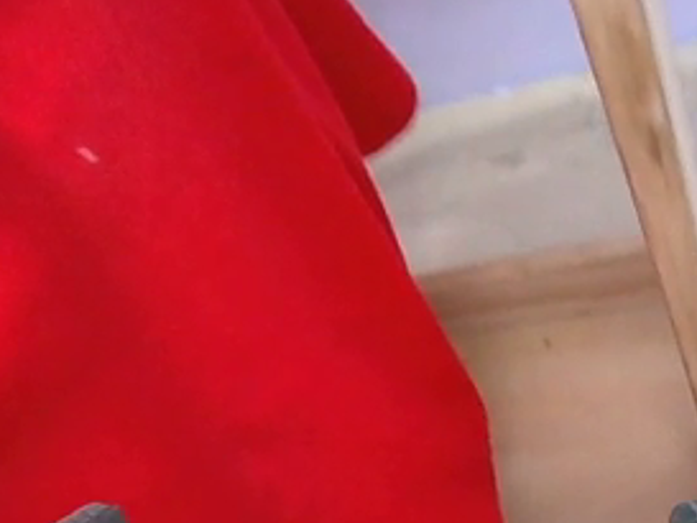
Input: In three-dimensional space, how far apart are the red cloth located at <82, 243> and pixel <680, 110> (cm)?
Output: 17.3cm
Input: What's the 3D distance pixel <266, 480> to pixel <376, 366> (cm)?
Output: 10.6cm
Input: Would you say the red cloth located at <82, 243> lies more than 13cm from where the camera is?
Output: Yes
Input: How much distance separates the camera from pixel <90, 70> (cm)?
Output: 27.6cm
